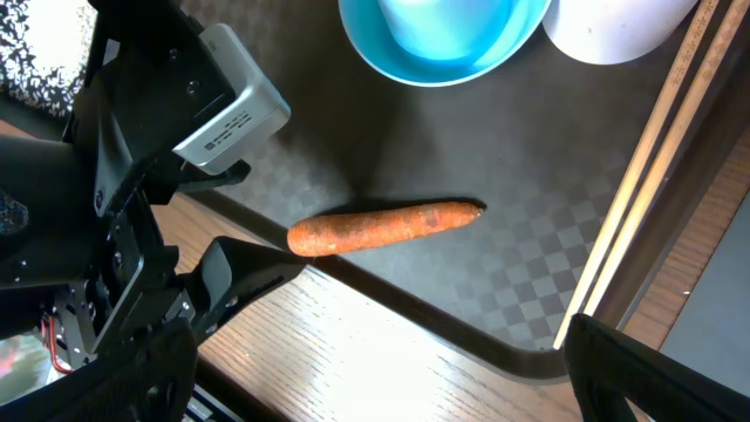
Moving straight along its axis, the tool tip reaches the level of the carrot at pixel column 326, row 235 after 16 centimetres.
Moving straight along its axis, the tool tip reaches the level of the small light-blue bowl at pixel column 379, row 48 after 18 centimetres.
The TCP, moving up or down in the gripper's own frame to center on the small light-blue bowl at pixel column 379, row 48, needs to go 6 centimetres up.
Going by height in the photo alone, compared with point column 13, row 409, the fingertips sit higher.
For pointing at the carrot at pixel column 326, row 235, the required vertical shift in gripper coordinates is down.
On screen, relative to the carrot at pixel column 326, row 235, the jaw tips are lower.
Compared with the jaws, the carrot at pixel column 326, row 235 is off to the left.
